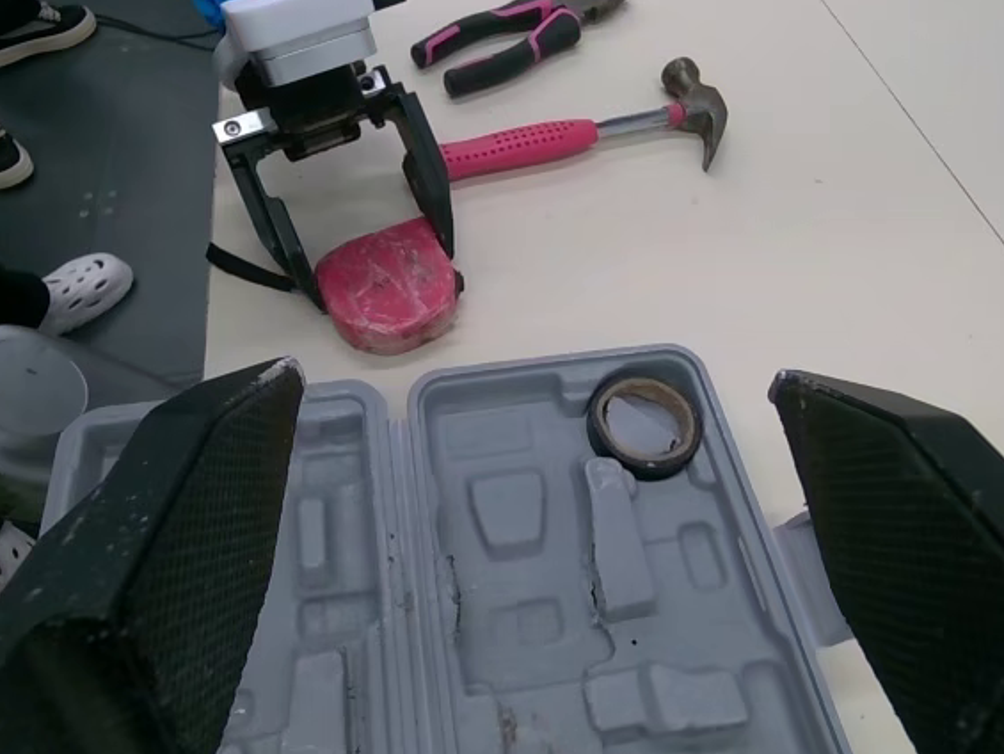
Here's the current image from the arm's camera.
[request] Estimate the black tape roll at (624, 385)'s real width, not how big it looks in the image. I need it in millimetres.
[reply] The real width of the black tape roll at (624, 385) is roughly 43 millimetres.
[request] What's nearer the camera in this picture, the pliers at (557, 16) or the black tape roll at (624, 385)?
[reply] Of the two, the pliers at (557, 16) and the black tape roll at (624, 385), the one nearest the camera is the black tape roll.
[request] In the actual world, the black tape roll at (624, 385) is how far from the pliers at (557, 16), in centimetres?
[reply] The distance separating the black tape roll at (624, 385) and the pliers at (557, 16) is roughly 24.9 centimetres.
